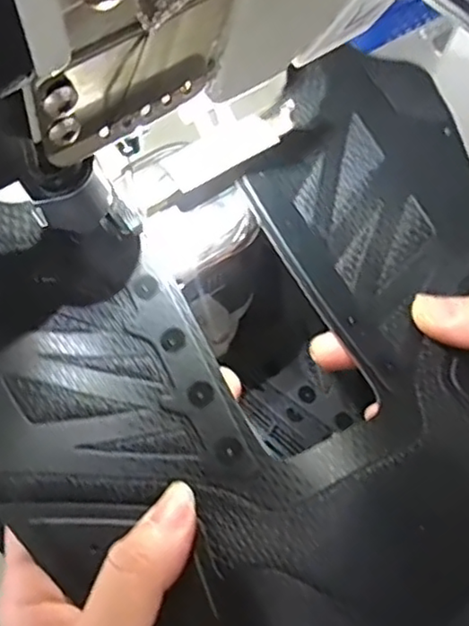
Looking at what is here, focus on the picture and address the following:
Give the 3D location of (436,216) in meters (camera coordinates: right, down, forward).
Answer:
(0.077, -0.037, 0.259)

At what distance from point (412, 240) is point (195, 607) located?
153 mm

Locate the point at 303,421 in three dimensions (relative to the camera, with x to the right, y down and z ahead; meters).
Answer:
(0.031, 0.050, 0.299)

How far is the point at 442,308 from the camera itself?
234mm

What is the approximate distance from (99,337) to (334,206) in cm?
10.3

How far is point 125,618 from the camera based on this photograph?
6.83 inches

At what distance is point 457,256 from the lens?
0.834 ft

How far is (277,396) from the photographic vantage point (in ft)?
0.990

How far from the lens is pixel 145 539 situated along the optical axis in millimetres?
187

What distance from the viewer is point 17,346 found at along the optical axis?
0.210 metres

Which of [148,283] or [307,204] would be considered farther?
[307,204]

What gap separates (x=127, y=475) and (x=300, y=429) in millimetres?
113

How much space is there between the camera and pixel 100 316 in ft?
0.722

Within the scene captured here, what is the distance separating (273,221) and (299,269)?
0.79 inches

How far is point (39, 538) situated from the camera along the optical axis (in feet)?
0.623

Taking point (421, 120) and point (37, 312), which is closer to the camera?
point (37, 312)

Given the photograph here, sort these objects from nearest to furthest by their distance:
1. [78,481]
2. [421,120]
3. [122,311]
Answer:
[78,481]
[122,311]
[421,120]

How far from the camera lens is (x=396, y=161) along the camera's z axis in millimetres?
267

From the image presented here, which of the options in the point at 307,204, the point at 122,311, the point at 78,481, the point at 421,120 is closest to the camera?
the point at 78,481

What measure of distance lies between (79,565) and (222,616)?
1.79 inches

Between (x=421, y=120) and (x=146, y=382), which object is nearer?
(x=146, y=382)

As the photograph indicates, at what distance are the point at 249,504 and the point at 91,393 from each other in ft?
0.204

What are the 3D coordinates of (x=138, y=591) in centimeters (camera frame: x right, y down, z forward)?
(-2.7, 7.8, 17.8)
